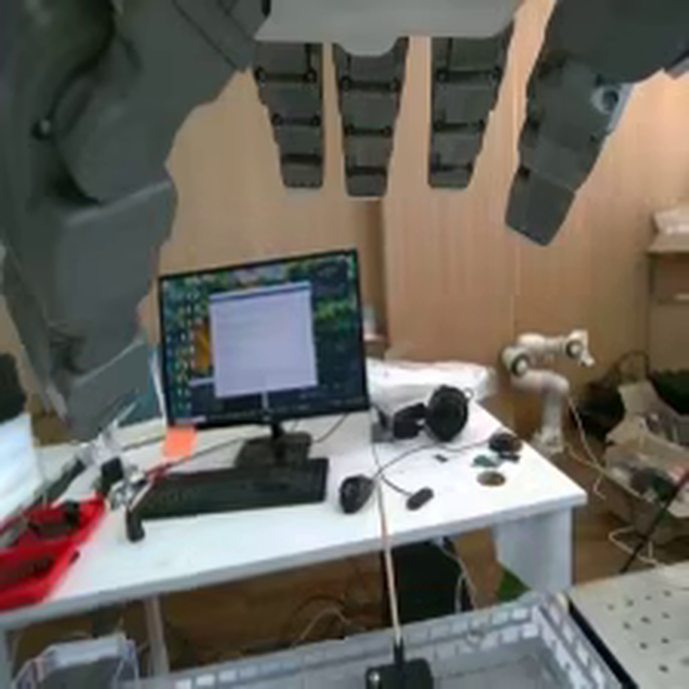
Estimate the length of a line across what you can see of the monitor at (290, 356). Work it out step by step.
True span: about 53.9 cm
Edge pixels: (166, 366), (365, 351)
Span in pixels = sqrt((365 - 166)^2 + (366 - 351)^2) = 200 px
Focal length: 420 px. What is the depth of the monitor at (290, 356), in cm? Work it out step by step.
Distance = focal length * true span / span in pixels = 420 * 53.9 / 200 = 113.2 cm
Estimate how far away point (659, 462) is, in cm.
204.7
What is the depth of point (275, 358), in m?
1.121
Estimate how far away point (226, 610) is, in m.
1.837
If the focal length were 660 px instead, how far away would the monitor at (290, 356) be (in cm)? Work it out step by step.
Distance = focal length * true span / span in pixels = 660 * 53.9 / 200 = 177.9 cm
